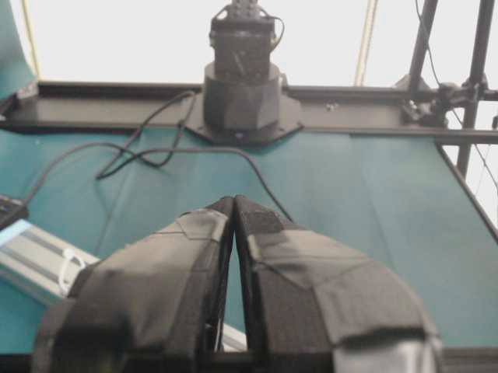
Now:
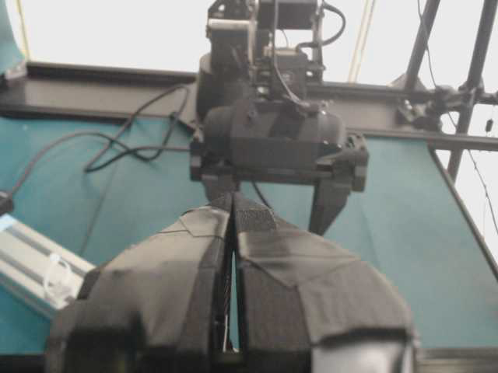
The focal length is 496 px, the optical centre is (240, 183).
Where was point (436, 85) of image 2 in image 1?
[439, 83]
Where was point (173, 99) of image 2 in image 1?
[180, 108]
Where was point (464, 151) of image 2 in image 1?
[472, 145]
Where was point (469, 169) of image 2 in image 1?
[477, 163]
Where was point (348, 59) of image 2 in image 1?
[352, 69]
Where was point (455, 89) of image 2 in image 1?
[459, 86]
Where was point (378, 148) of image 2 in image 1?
[385, 146]
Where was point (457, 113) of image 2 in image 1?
[462, 110]
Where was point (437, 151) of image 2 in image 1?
[444, 147]
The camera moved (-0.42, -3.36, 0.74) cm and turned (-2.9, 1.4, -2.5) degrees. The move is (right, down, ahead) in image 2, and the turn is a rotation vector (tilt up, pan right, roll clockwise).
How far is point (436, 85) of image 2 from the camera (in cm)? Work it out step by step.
In image 1: (439, 83)
Lens distortion: small
Without the rotation = (439, 83) rotated by (2.9, -1.4, 2.5) degrees = (432, 66)
Parallax in y = 66 - 85 = -19 px
Pixels from centre = 66 - 183 = -117 px
Depth = (focal length * move down - pixels from centre * move ahead) / parallax = (496 * (-3.36) - (-117) * 0.74) / (-19) = (-1666.56 - (-86.58)) / (-19) = -1579.98 / (-19) = 83.2 cm
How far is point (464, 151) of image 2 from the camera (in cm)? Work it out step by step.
In image 1: (472, 145)
Lens distortion: small
Without the rotation = (472, 145) rotated by (2.9, -1.4, 2.5) degrees = (460, 130)
Parallax in y = 130 - 151 = -21 px
Pixels from centre = 130 - 183 = -53 px
Depth = (focal length * move down - pixels from centre * move ahead) / parallax = (496 * (-3.36) - (-53) * 0.74) / (-21) = (-1666.56 - (-39.22)) / (-21) = -1627.34 / (-21) = 77.5 cm
